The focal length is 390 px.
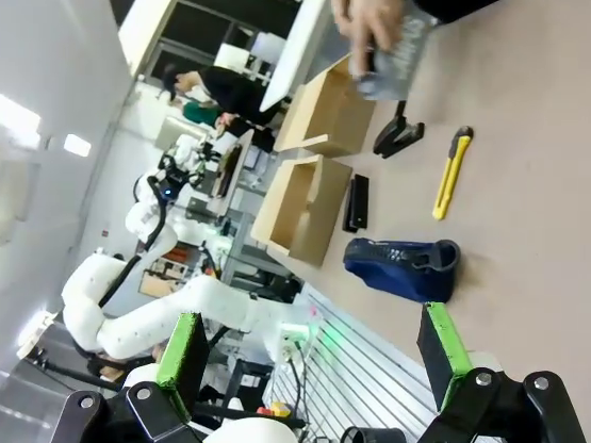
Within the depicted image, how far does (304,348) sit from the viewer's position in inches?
42.96

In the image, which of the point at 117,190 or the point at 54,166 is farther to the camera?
the point at 117,190

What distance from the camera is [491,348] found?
15.17 inches

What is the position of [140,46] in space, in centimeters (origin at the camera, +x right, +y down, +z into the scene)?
(-232.7, -263.2, 510.9)

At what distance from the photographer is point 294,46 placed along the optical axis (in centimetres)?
233.5

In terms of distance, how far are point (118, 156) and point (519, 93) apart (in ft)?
20.36

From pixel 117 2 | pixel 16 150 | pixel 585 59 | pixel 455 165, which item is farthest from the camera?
pixel 117 2

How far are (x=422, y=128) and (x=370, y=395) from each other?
0.56 metres

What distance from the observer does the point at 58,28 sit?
237.3 centimetres

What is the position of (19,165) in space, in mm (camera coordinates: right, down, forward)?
(-2318, -468, 2670)

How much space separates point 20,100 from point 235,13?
14.748 feet

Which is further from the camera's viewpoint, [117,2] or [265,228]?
[117,2]

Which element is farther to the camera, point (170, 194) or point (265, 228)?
point (170, 194)

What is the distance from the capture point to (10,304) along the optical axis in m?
3.19

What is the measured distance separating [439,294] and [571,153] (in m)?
0.24

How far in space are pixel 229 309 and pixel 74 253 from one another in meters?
5.74

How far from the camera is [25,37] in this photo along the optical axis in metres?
1.94

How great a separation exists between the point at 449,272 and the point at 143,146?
241.11 inches

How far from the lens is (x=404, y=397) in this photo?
676mm

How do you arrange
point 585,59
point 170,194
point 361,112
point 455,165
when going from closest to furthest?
point 585,59 → point 455,165 → point 361,112 → point 170,194

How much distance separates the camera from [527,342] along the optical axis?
1.127 feet

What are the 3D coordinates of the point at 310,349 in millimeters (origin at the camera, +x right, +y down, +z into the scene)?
(44, 371, 1083)

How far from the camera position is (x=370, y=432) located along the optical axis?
24.77 inches
